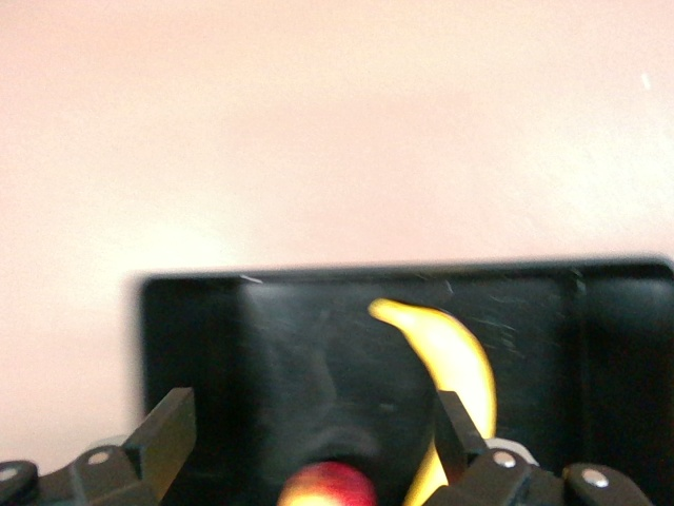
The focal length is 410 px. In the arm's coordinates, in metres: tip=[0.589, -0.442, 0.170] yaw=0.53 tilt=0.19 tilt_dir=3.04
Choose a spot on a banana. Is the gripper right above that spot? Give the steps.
Banana: pixel (452, 369)
Spot straight below the gripper: (361, 338)
Error right in the image ≈ 0.069 m
Error up in the image ≈ -0.019 m
Image right, in the arm's axes = (cos(yaw), sin(yaw)) = (cos(0.53), sin(0.53)) = (0.863, 0.506)
Image up, in the arm's axes = (-sin(yaw), cos(yaw)) = (-0.506, 0.863)
Move = error right × image right + error up × image up = 0.069 × (0.863, 0.506) + (-0.019) × (-0.506, 0.863) = (0.069, 0.019) m
New position = tip + move = (0.589, -0.442) + (0.069, 0.019) = (0.658, -0.423) m
Distance to move = √(0.069² + 0.019²) = 0.072 m
Lined up (within 0.02 m)? 0.072 ≥ 0.02, so no
